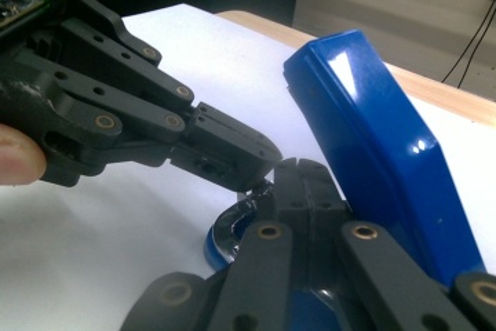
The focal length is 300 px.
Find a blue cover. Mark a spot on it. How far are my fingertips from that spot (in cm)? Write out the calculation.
Where the fingertips would meet: pixel (294, 182), depth ≈ 11.2 cm
Blue cover: pixel (379, 145), depth ≈ 6.9 cm
Forward = object depth - fingertip depth = 6.9 - 11.2 = -4.3 cm
Right of the fingertips ≈ 1.6 cm
Down from the fingertips ≈ -1.1 cm
Total distance = √(forward² + right² + down²) = √((-4.3)² + 1.6² + (-1.1)²) = 4.7 cm
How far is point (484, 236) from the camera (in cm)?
15.9
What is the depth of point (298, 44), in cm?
39.0
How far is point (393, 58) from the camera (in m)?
1.298
